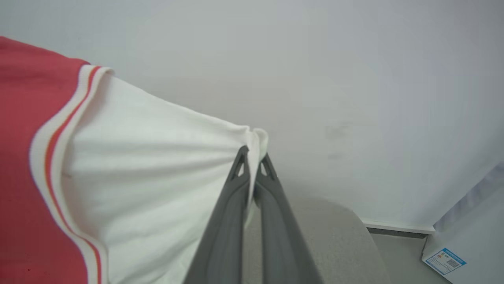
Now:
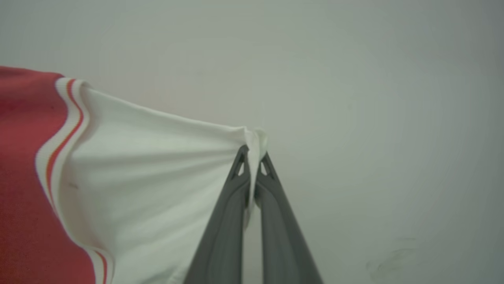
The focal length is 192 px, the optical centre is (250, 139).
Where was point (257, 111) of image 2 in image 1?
[276, 11]
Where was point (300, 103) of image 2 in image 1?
[304, 10]
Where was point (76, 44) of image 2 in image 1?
out of view
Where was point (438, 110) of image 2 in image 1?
[397, 33]
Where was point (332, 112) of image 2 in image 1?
[324, 20]
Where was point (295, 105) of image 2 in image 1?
[301, 11]
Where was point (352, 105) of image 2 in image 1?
[338, 18]
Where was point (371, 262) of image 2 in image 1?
[327, 131]
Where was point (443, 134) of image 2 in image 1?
[396, 51]
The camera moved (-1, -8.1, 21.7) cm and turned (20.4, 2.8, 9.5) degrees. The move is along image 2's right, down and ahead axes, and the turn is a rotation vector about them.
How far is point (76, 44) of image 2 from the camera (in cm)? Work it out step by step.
In image 1: out of view, so can't triangulate
Depth by eye: about 23.9 cm
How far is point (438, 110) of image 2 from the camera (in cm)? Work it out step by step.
In image 1: (397, 33)
Lens distortion: too large to triangulate
Depth by eye: about 28.0 cm
